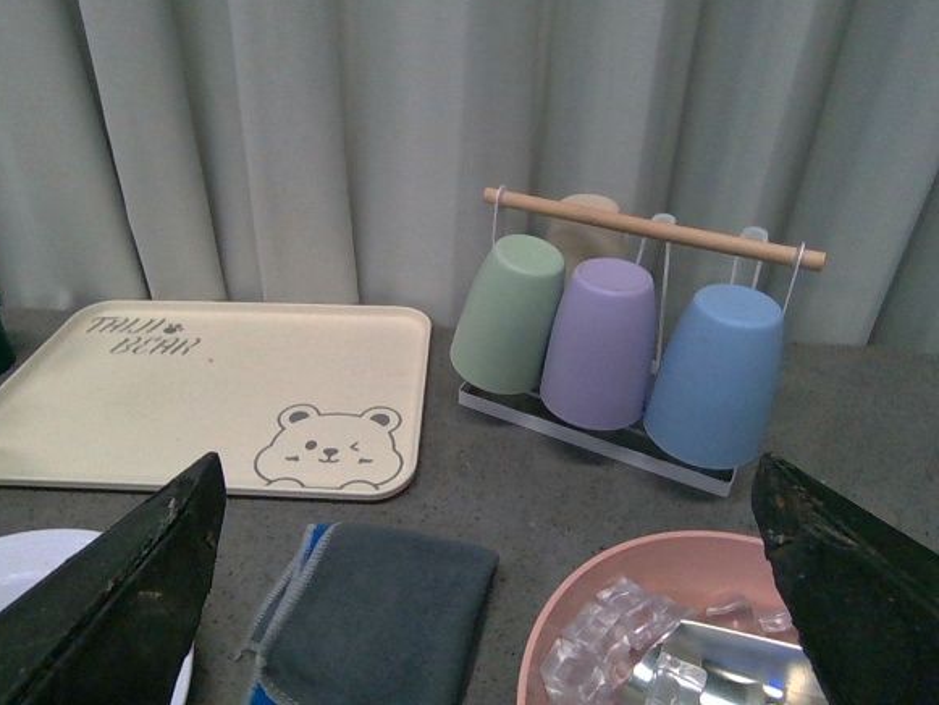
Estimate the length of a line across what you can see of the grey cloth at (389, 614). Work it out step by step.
Real span ~ 13.3 cm
Opposite edges: (259, 614), (480, 614)
Span in pixels = 480 - 259 = 221 px
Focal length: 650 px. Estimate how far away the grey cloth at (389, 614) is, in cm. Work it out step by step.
Distance = focal length * real span / span in pixels = 650 * 13.3 / 221 = 39.1 cm
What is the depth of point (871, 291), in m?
0.64
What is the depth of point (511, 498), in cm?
48.2
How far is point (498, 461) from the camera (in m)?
0.52
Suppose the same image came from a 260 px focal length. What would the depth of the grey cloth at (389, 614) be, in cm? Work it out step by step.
Distance = focal length * real span / span in pixels = 260 * 13.3 / 221 = 15.6 cm
